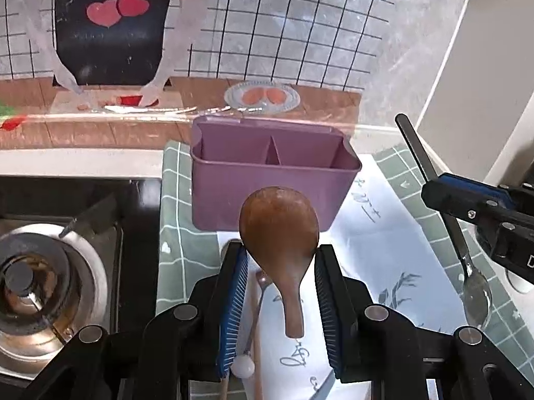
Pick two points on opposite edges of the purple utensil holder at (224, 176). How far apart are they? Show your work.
True size ~ 17.9 cm
Edges: (192, 172), (355, 175)
Size in the image = sqrt((355 - 192)**2 + (175 - 172)**2) = 163 px
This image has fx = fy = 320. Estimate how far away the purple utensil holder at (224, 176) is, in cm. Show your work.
Depth = focal length * true size / size in the image = 320 * 17.9 / 163 = 35.1 cm
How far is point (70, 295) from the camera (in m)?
0.23
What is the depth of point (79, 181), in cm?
37.7
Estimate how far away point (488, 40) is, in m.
0.40
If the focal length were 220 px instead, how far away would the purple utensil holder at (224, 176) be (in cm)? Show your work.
Depth = focal length * true size / size in the image = 220 * 17.9 / 163 = 24.2 cm
